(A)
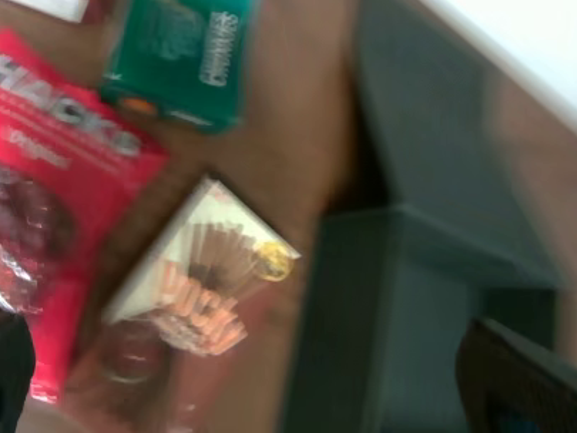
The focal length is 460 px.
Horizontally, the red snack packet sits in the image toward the left.
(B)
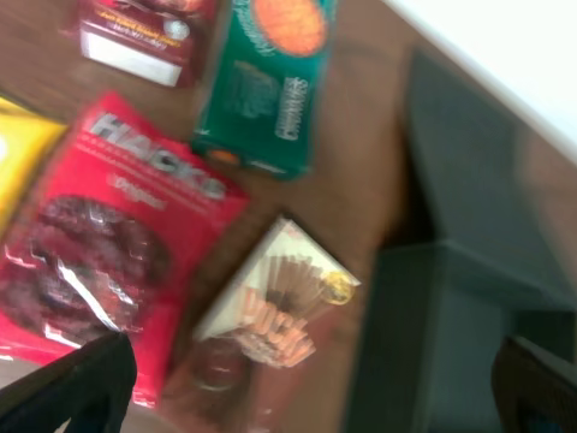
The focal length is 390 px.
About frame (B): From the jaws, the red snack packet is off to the left as seen in the photo.
